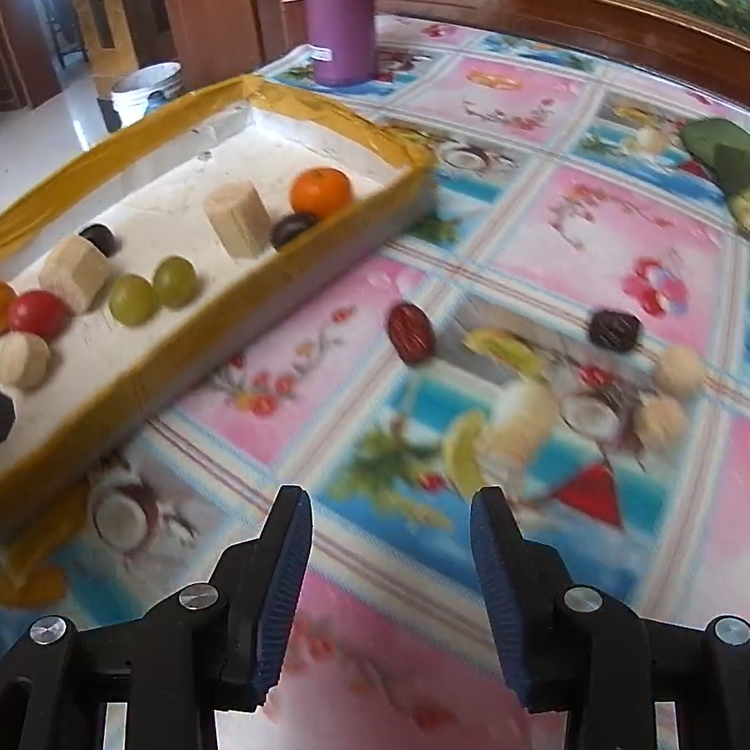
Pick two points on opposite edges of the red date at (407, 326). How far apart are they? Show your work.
Physical size ≈ 3.0 cm
Edges: (395, 302), (425, 362)
Size in the image = sqrt((425 - 395)^2 + (362 - 302)^2) = 67 px
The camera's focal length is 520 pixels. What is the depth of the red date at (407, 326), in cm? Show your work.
Depth = focal length * physical size / size in the image = 520 * 3.0 / 67 = 23.3 cm
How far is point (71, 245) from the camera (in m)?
0.239
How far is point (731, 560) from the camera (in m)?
0.160
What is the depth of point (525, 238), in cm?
27.6
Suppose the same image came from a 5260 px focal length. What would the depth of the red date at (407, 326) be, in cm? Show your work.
Depth = focal length * physical size / size in the image = 5260 * 3.0 / 67 = 235.5 cm
